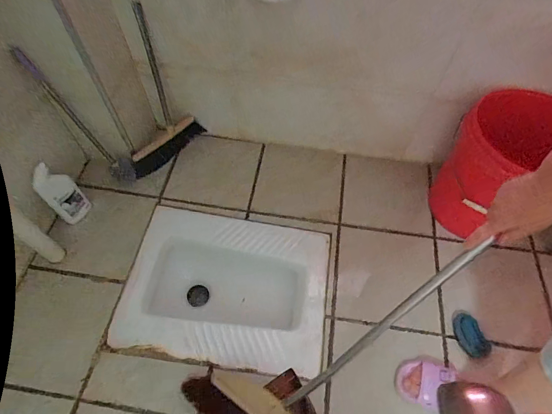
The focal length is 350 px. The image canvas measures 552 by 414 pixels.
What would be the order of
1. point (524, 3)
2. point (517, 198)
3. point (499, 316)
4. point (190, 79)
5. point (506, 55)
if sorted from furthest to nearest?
point (190, 79), point (499, 316), point (506, 55), point (524, 3), point (517, 198)

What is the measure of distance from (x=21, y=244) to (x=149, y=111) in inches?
23.47

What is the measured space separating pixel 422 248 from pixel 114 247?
970 mm

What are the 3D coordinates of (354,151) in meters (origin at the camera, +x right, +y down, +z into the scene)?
(0.292, -0.206, 1.289)

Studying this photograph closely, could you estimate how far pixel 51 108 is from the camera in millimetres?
1040

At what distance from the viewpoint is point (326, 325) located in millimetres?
953

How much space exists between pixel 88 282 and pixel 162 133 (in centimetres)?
60.2

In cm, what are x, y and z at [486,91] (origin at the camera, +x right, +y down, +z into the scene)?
(58.2, -32.0, 95.8)

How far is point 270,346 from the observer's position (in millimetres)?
933

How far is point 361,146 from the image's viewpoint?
1274mm

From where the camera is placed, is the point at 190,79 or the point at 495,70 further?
the point at 190,79

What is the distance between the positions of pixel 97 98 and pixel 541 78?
1.23 metres

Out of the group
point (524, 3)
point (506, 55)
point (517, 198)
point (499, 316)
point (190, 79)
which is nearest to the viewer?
point (517, 198)

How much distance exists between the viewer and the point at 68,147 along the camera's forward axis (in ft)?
3.68

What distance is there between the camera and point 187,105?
4.140 feet

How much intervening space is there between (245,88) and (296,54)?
0.699 ft

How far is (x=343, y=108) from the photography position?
45.39 inches

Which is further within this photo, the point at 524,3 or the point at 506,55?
the point at 506,55

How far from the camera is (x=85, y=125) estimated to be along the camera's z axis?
1.10 meters

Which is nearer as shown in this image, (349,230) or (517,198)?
(517,198)

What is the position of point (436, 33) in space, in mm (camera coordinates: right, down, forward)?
(395, -428, 853)

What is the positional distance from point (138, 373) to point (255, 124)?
3.004 ft

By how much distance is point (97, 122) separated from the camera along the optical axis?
1.10 m
